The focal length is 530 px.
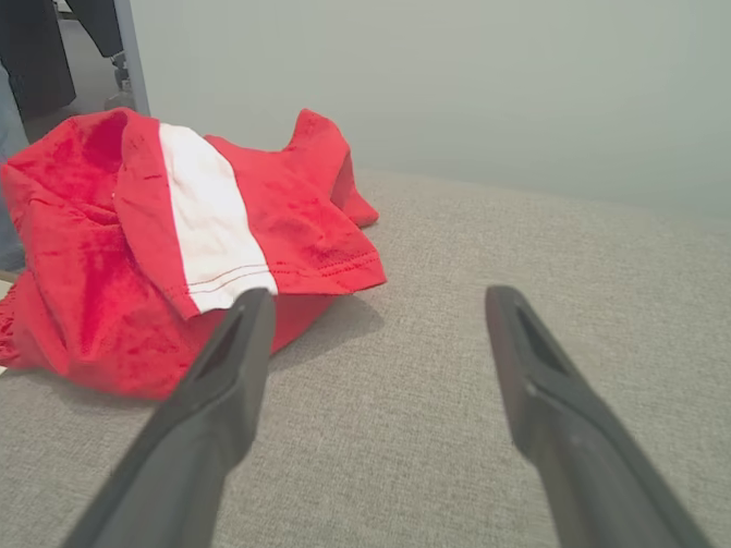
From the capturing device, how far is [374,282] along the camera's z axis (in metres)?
0.283

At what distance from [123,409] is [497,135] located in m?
0.634

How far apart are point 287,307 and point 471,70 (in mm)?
565

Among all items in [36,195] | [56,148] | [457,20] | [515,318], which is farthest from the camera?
[457,20]

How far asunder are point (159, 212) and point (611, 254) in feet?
0.985

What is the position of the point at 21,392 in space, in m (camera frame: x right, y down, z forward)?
(-0.178, 0.062, 0.283)

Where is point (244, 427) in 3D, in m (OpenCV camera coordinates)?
(-0.019, 0.024, 0.084)

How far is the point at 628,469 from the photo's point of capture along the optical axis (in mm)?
64

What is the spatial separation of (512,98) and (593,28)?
0.130 m

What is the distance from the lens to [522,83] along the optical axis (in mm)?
707

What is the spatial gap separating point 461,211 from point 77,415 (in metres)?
0.297

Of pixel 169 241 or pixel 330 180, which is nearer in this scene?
pixel 169 241

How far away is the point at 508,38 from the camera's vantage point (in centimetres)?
68.3

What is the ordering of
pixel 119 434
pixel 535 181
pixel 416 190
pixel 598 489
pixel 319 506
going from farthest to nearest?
pixel 535 181 > pixel 416 190 > pixel 119 434 > pixel 319 506 > pixel 598 489

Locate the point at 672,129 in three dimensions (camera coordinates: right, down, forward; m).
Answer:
(0.410, -0.193, 0.680)

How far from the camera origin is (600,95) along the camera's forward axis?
686 millimetres

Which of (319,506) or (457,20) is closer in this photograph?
(319,506)

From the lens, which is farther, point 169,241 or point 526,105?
point 526,105

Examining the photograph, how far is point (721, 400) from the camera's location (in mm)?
258

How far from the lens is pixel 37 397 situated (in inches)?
11.05

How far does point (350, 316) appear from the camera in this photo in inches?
12.41

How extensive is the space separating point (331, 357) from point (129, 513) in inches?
8.95

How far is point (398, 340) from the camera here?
29.9 cm
